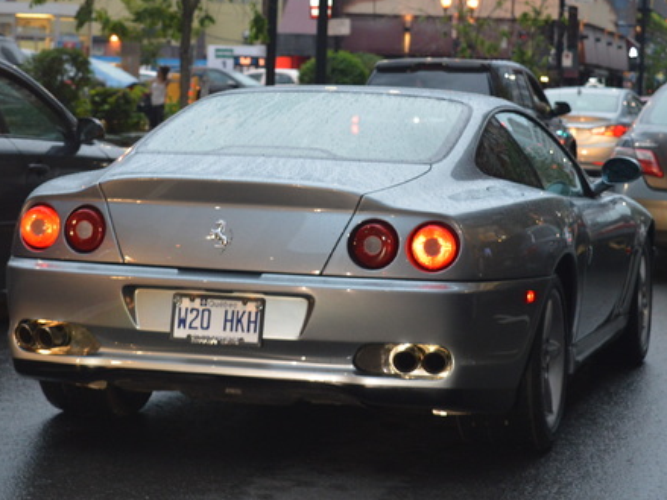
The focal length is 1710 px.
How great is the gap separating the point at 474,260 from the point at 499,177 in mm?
880

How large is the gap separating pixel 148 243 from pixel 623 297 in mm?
3212

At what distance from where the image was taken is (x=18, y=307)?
610 centimetres

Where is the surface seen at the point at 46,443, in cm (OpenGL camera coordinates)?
(-107, -72, -637)

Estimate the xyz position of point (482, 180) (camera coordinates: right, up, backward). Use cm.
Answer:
(56, 26, -641)

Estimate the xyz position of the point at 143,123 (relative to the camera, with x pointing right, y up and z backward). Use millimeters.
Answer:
(-3065, 2035, -27491)

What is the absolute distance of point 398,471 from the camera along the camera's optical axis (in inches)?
240

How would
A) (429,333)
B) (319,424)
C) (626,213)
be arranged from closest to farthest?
1. (429,333)
2. (319,424)
3. (626,213)

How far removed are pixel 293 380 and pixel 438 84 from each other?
12.2m

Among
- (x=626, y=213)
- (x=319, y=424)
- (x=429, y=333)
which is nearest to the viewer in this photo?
(x=429, y=333)

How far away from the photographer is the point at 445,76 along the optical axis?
17.6m

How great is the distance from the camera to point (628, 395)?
792cm

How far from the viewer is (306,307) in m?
5.71

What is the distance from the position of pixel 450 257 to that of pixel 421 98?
1.40m

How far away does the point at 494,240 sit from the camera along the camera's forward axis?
19.6 ft

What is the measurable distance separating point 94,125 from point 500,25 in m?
65.6

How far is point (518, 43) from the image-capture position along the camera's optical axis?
6134 cm

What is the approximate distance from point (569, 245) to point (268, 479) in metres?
1.69

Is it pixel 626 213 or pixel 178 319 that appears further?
pixel 626 213

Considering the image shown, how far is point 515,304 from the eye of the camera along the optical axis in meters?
6.02

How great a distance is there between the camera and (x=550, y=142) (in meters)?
7.84

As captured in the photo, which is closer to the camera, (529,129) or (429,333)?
(429,333)

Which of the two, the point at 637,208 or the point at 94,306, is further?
the point at 637,208
